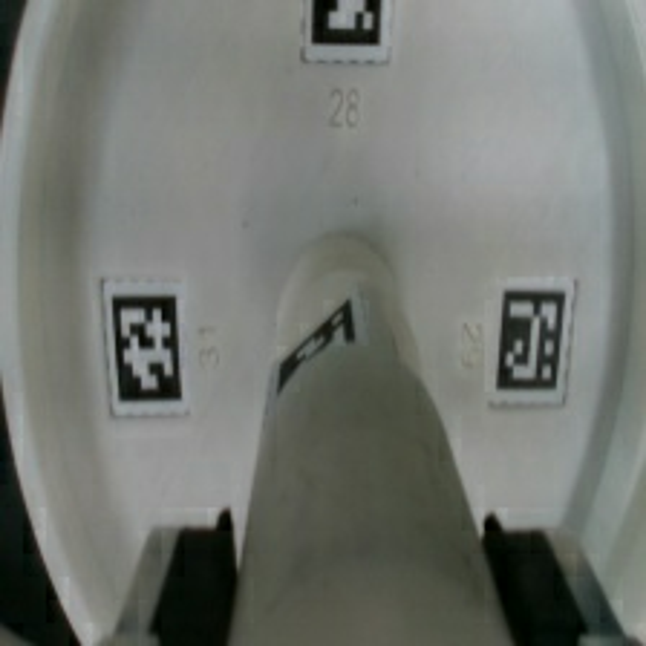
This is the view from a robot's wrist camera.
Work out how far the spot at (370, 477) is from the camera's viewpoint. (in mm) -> approximately 68 mm
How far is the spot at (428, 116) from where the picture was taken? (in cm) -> approximately 13.6 cm
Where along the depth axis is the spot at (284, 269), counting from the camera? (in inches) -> approximately 5.7 in
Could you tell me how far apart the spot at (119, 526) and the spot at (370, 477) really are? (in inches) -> approximately 4.8 in
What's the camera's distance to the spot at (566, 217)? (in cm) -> approximately 14.2 cm
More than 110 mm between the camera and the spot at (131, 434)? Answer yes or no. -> yes
